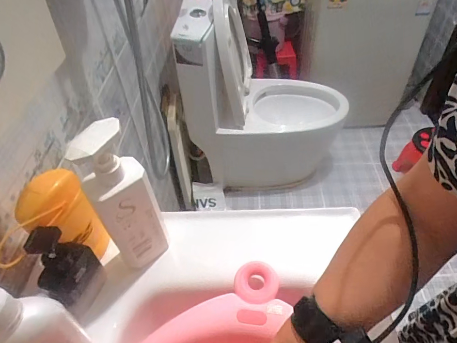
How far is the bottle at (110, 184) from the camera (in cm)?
43.1
